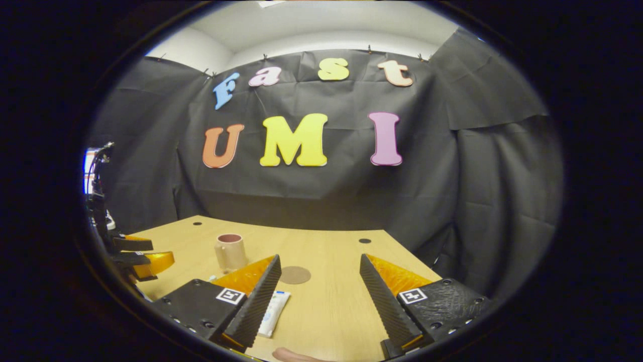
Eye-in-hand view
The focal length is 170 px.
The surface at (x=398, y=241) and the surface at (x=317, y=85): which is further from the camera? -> surface at (x=317, y=85)
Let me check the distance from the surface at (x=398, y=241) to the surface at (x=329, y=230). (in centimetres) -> 35.4
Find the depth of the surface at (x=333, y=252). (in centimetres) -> 50.7
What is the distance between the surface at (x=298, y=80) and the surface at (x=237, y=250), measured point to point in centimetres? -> 109.5
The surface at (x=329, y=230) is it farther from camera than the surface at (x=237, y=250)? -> yes
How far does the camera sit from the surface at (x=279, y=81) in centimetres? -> 84.9
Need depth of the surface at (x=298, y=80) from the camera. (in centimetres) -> 84.1
